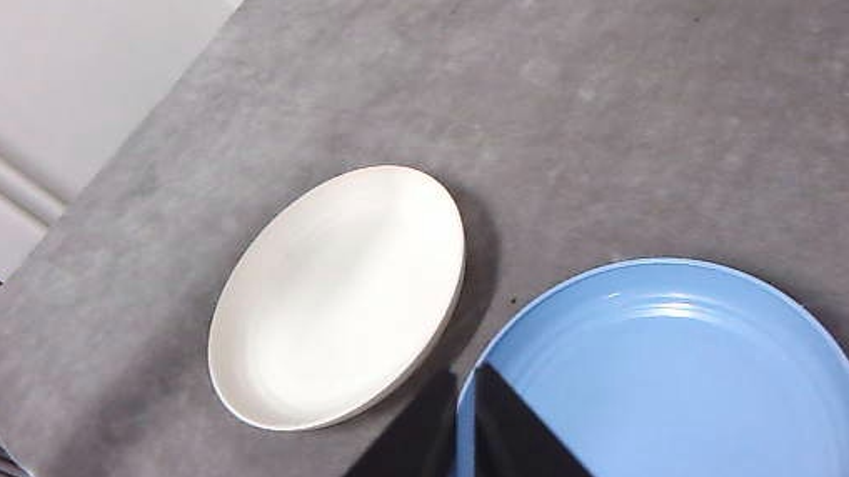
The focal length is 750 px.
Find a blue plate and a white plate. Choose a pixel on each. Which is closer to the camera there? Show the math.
Blue plate: pixel (703, 396), depth: about 36.9 cm
White plate: pixel (339, 297), depth: about 52.0 cm
Comparison: 36.9 < 52.0
Closer to the camera: blue plate
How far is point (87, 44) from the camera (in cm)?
127.2
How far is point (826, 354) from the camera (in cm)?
33.4
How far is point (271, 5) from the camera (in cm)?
84.1
